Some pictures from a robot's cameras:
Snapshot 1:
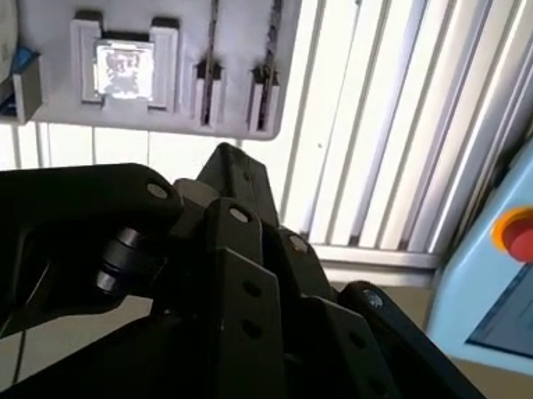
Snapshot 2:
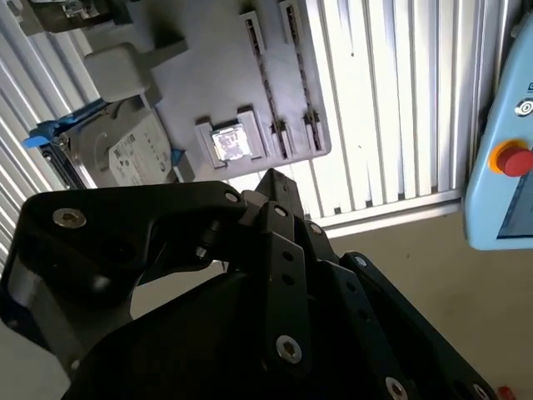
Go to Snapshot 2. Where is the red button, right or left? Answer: Right.
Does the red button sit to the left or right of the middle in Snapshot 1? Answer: Right.
